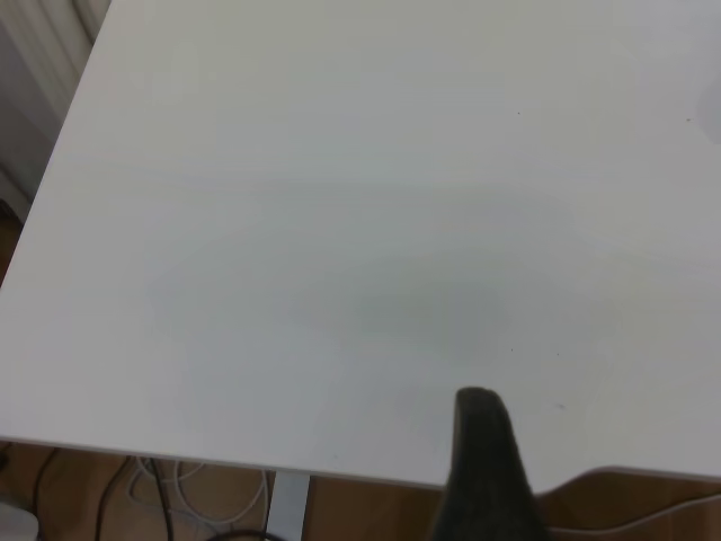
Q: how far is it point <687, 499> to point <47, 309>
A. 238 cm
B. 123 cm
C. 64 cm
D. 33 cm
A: B
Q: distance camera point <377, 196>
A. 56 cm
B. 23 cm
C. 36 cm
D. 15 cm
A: A
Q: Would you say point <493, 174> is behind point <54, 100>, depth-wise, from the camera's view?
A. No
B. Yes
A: A
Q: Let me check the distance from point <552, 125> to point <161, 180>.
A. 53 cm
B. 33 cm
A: B
